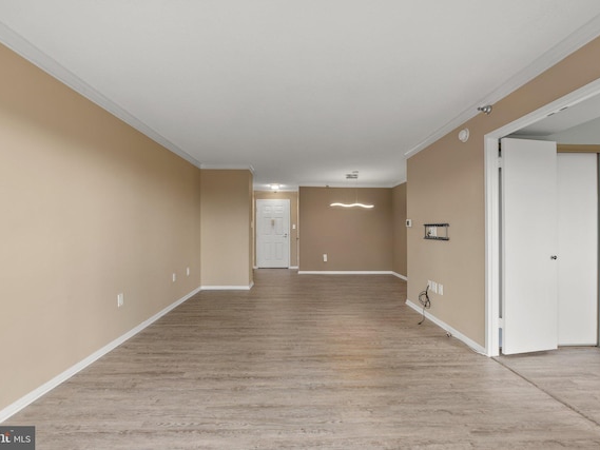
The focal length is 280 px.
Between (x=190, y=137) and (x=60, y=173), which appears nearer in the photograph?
(x=60, y=173)

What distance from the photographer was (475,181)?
112 inches

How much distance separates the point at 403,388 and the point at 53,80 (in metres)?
3.57

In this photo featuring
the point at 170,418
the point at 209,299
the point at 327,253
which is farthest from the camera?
the point at 327,253

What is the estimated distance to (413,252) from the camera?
432cm

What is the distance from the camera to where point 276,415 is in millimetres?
1814

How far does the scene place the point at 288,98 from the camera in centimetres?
258

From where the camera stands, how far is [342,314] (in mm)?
4025

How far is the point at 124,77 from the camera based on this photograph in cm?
225

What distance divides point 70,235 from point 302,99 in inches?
91.1

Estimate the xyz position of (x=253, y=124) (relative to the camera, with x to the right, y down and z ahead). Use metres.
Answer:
(-0.54, -1.18, 3.25)

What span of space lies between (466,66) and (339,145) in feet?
6.90

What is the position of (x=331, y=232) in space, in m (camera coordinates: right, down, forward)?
(0.86, 0.20, 7.57)

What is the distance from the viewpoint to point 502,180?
261 cm

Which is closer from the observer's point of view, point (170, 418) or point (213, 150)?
point (170, 418)

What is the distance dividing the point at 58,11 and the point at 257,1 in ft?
3.73

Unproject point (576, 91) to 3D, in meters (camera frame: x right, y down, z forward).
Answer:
(1.78, -0.86, 1.79)

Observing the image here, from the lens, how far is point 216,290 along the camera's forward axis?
5470 millimetres

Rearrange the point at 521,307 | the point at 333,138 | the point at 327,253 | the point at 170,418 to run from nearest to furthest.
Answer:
the point at 170,418
the point at 521,307
the point at 333,138
the point at 327,253

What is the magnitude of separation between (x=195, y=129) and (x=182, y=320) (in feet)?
8.19

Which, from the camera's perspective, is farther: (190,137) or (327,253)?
(327,253)

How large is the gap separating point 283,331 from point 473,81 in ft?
10.4

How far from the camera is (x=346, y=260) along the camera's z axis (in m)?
7.55
